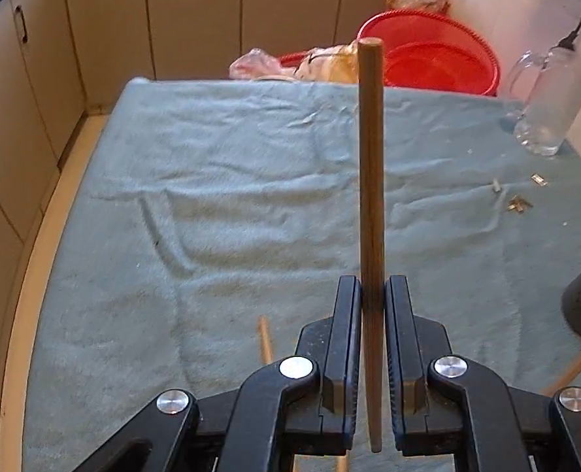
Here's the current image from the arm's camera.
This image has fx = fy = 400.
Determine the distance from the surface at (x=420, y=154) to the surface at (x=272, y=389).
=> 463mm
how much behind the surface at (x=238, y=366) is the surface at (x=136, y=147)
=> 148mm
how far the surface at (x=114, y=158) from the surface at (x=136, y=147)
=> 32mm
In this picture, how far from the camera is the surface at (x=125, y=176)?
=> 433mm
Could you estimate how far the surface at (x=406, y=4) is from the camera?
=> 1079mm
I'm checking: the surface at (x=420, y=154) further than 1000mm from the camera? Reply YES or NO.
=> NO
